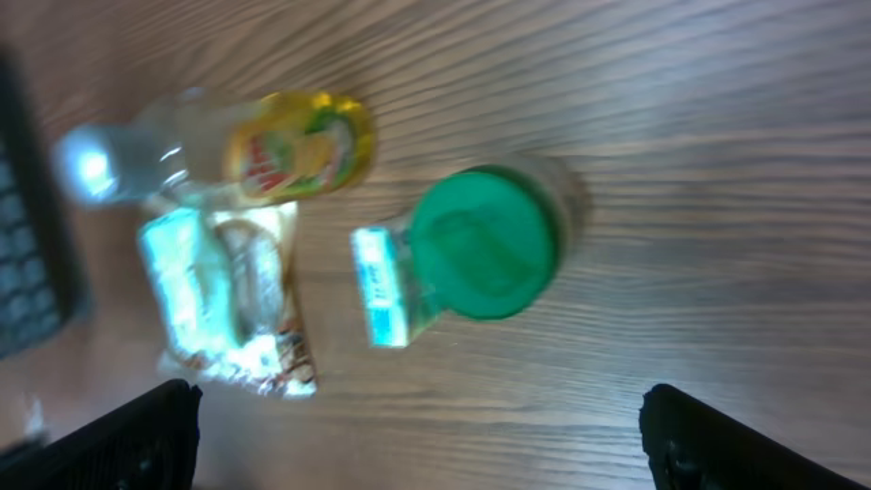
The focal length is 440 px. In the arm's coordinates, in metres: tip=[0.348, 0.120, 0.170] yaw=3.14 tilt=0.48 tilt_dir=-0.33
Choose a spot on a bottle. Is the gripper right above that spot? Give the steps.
Bottle: at (219, 150)
Where the gripper would land: (539, 271)
Error right in the picture ≈ -0.140 m
Error up in the picture ≈ 0.045 m
Picture right, in the arm's axes = (cos(yaw), sin(yaw)) = (cos(3.14), sin(3.14)) = (-1.000, 0.002)
Picture up, in the arm's axes = (-sin(yaw), cos(yaw)) = (-0.002, -1.000)
Move = error right · picture right + error up · picture up = -0.140 · (-1.000, 0.002) + 0.045 · (-0.002, -1.000) = (0.140, -0.045) m
Goal = tip + move = (0.348, 0.120) + (0.140, -0.045) = (0.488, 0.075) m
Length of the move = √(0.140² + (-0.045)²) = 0.147 m
Lined up (within 0.02 m)? 0.147 ≥ 0.02, so no
